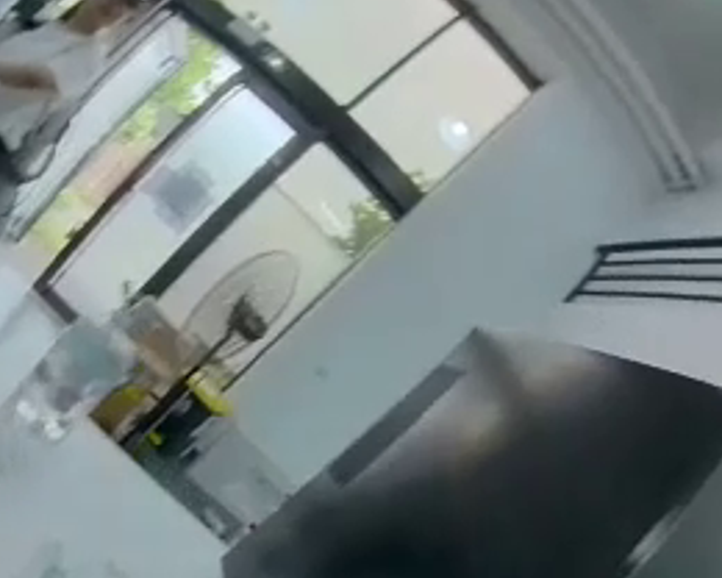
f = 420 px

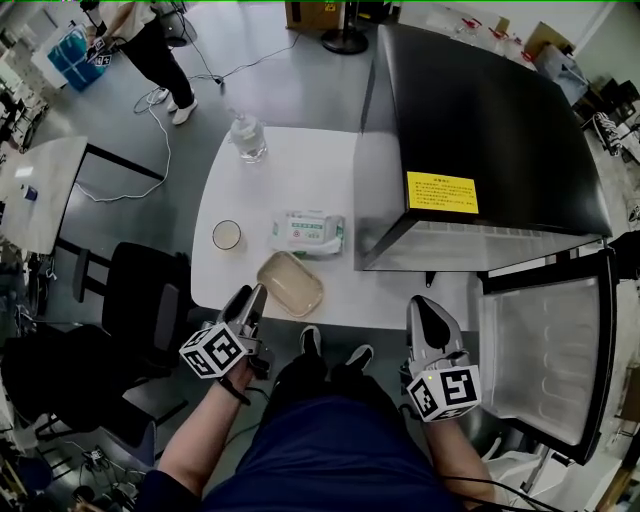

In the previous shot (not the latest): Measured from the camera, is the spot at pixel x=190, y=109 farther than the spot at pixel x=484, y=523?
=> Yes.
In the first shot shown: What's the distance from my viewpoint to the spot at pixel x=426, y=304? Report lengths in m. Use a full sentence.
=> From where the picture was taken, the spot at pixel x=426, y=304 is about 3.19 m away.
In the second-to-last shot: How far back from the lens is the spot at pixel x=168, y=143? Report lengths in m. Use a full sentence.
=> The distance between the lens and the spot at pixel x=168, y=143 is 3.09 m.
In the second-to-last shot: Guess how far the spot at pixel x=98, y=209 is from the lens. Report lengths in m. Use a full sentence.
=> The camera's distance to the spot at pixel x=98, y=209 comes out to 2.91 m.
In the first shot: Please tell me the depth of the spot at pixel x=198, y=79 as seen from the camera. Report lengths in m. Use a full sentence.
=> The picture puts the spot at pixel x=198, y=79 at a depth of 3.20 m.
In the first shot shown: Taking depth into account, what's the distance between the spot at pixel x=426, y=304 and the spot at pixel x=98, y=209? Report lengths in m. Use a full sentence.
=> The real-world distance between the spot at pixel x=426, y=304 and the spot at pixel x=98, y=209 is approximately 2.57 m.
